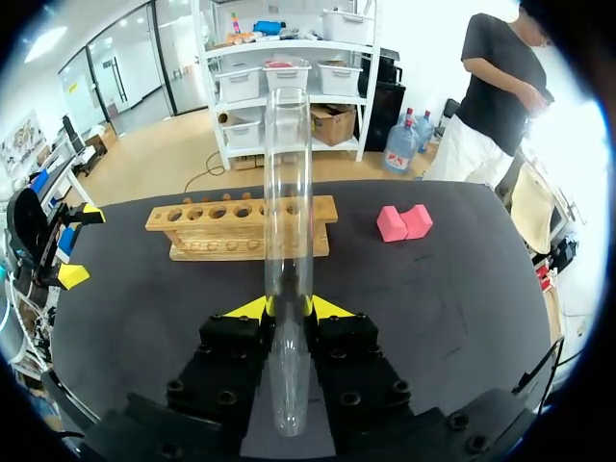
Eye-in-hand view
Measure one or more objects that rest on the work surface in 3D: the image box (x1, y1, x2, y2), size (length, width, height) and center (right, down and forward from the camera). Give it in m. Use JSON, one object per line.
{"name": "pink block", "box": [376, 206, 408, 243], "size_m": [0.052, 0.030, 0.039], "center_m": [0.127, -0.004, 0.298]}

